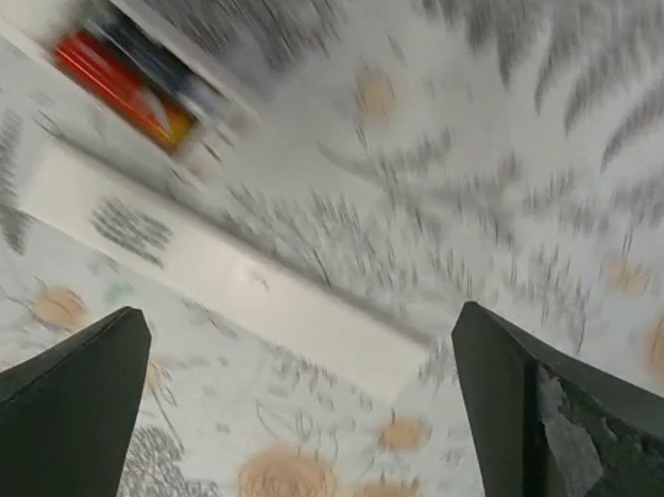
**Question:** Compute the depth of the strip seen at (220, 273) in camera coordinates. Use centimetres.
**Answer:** It's 22.0 centimetres away.

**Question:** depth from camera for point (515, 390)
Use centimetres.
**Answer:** I'd say 10.8 centimetres.

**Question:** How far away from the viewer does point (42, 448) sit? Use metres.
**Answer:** It's 0.089 metres away.

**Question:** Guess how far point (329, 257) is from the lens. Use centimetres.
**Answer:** Maybe 21.9 centimetres.

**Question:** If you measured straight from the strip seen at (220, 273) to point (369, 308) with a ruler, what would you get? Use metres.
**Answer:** About 0.055 metres apart.

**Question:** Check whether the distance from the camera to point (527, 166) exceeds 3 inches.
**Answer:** yes

